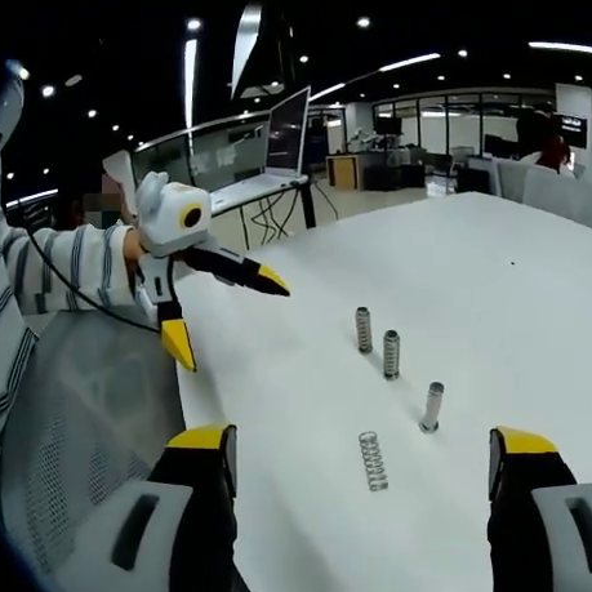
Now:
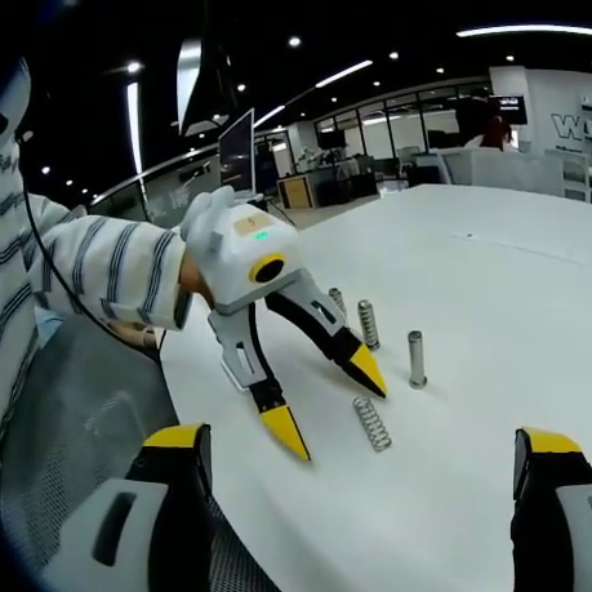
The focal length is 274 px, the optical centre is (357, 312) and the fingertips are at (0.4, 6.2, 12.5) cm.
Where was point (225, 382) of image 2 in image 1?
[242, 385]
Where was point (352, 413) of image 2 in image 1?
[357, 446]
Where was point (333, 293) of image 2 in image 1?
[361, 313]
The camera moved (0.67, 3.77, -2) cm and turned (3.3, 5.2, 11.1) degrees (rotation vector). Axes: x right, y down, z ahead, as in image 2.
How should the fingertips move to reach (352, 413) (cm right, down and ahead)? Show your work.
Same point in image 1: (357, 446)
Lens distortion: too large to triangulate
Depth by eye ~ 23.4 cm
Right of the camera ~ -0.5 cm
Down from the camera ~ 9.1 cm
From the fingertips = (right, down, depth) - fingertips = (-0.5, 9.1, 23.4) - (0.4, 6.2, 12.5) = (-0.9, 2.9, 10.9) cm
If I closed now, would that point be between the fingertips? no
